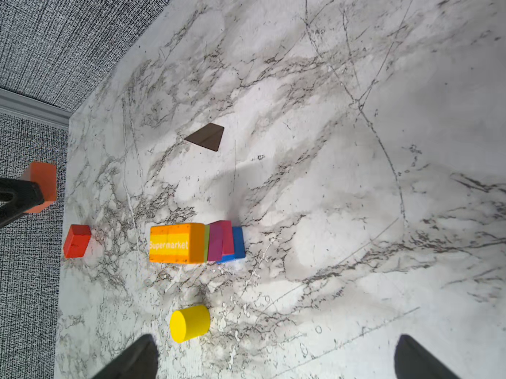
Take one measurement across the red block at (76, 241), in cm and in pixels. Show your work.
True span ≈ 6.9 cm
Endpoints: (72, 258), (82, 224)
Span in pixels = √((82 - 72)² + (258 - 224)²) = 35 px
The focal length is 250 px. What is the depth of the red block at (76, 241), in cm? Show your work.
Depth = focal length · true span / span in pixels = 250 · 6.9 / 35 = 49.3 cm
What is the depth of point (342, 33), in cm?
20.2
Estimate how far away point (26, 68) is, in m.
0.547
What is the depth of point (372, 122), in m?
0.181
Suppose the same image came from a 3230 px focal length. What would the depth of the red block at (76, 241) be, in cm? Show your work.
Depth = focal length · true span / span in pixels = 3230 · 6.9 / 35 = 636.8 cm
